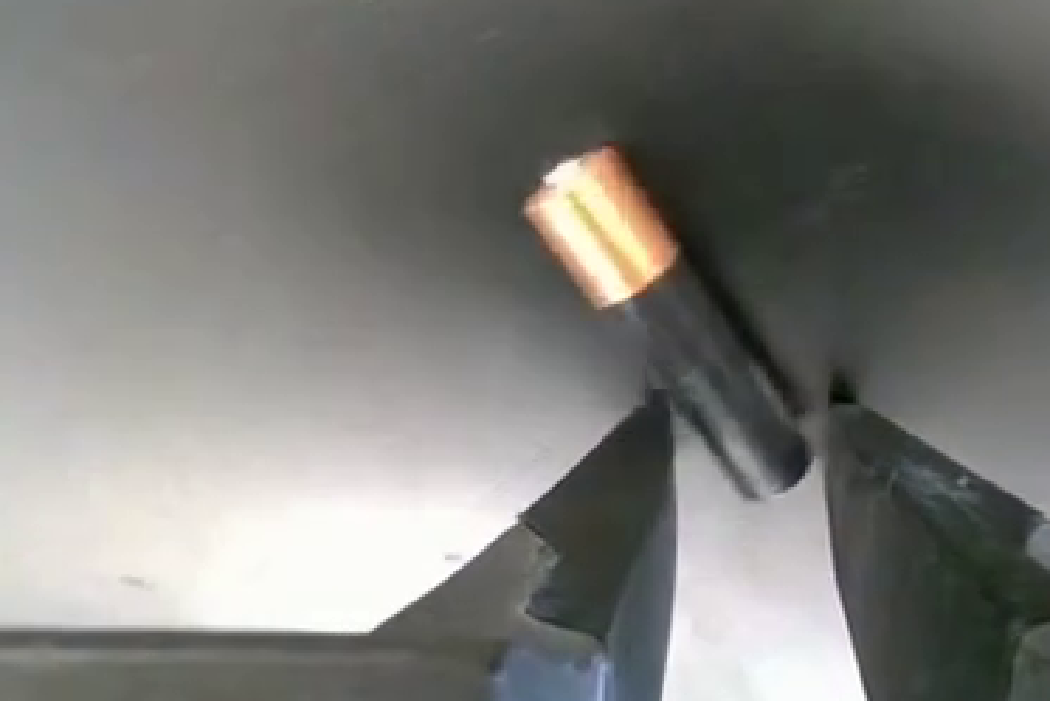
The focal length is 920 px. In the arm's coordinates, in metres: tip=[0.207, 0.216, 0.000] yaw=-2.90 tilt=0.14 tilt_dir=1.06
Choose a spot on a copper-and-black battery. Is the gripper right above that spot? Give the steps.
Copper-and-black battery: at (665, 330)
Going straight down, the gripper lands at: (742, 449)
Offset right in the picture ≈ -0.009 m
Offset up in the picture ≈ 0.017 m
Picture right, in the arm's axes = (cos(yaw), sin(yaw)) = (cos(-2.90), sin(-2.90)) = (-0.971, -0.239)
Picture up, in the arm's axes = (-sin(yaw), cos(yaw)) = (0.239, -0.971)
Move = offset right × picture right + offset up × picture up = -0.009 × (-0.971, -0.239) + 0.017 × (0.239, -0.971) = (0.013, -0.014) m
New position = tip + move = (0.207, 0.216) + (0.013, -0.014) = (0.220, 0.202) m
Distance to move = √(0.013² + (-0.014)²) = 0.019 m
Lined up (within 0.02 m)? 0.019 < 0.02, so yes
